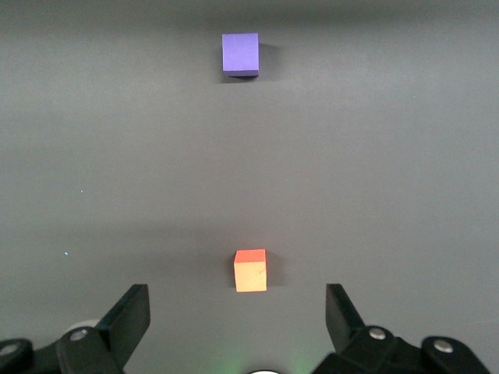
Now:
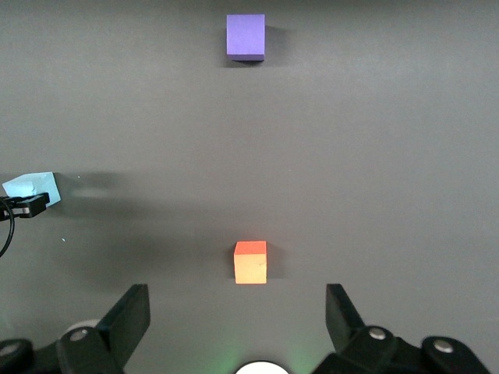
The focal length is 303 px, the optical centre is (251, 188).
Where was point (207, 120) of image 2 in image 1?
[206, 133]
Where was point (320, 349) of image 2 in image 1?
[322, 356]
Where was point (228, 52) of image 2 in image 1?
[224, 69]
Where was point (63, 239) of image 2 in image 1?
[66, 253]
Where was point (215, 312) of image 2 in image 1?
[217, 322]
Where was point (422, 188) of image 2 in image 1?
[415, 194]
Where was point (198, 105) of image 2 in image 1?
[196, 119]
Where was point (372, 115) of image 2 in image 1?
[363, 125]
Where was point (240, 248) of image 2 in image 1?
[240, 256]
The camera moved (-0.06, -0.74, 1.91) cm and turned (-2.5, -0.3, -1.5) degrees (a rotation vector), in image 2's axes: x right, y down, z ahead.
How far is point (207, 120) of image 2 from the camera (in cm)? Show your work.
Same point in image 1: (206, 133)
Lens distortion: small
Corrected for the turn = (206, 133) rotated by (2.5, 0.3, 1.5) degrees = (209, 118)
Disparity in x = 209 - 207 = 2 px, too small to triangulate
Depth by eye ≈ 57.3 cm
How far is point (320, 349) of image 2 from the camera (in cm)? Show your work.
Same point in image 1: (322, 356)
Lens distortion: small
Corrected for the turn = (322, 356) rotated by (2.5, 0.3, 1.5) degrees = (318, 341)
Disparity in y = 341 - 349 = -8 px, too small to triangulate
Depth by eye ≈ 68.0 cm
